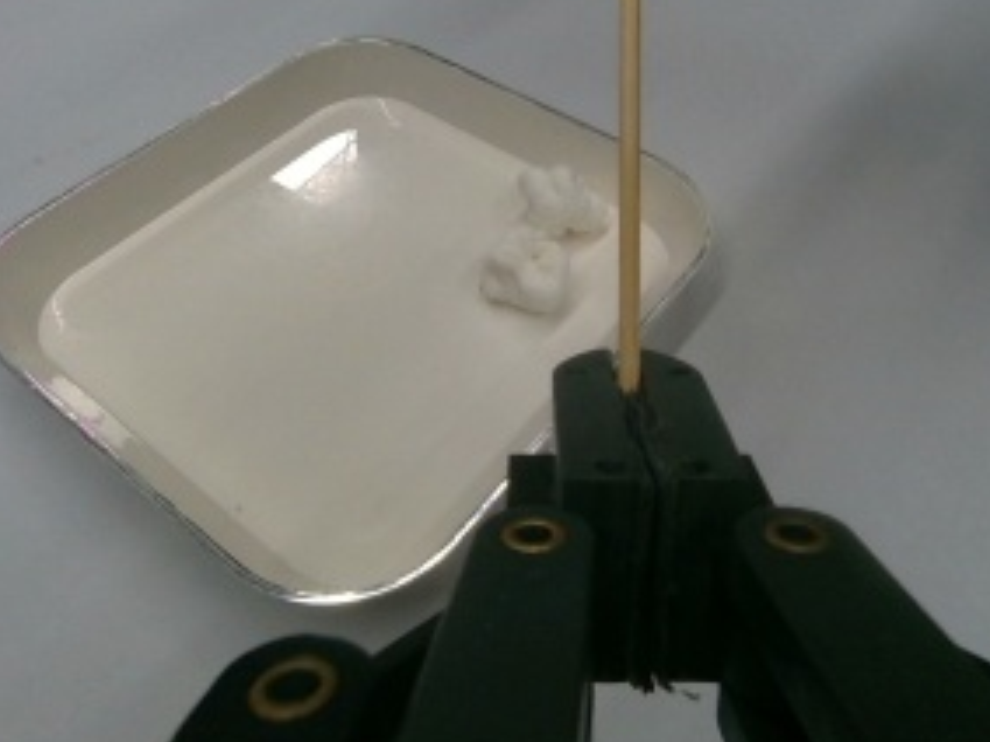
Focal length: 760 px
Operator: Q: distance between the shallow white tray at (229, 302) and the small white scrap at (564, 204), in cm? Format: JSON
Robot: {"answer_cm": 9.5}
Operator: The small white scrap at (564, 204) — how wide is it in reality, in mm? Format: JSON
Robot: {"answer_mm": 20}
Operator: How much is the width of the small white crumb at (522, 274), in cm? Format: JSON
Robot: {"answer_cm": 2.0}
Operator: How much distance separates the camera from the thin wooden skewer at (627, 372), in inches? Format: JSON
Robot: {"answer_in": 3.9}
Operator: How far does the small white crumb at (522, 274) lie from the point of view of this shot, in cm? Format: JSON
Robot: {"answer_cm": 19.6}
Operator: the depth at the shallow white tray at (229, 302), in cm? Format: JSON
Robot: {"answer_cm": 20.6}
